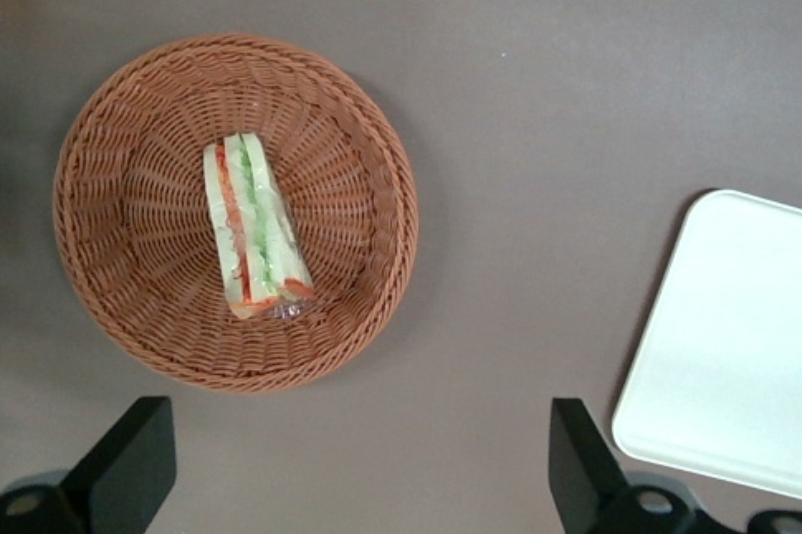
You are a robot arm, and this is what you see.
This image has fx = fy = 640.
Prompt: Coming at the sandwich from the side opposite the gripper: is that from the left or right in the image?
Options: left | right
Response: left

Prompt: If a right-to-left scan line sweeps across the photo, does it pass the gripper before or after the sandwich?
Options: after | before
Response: before

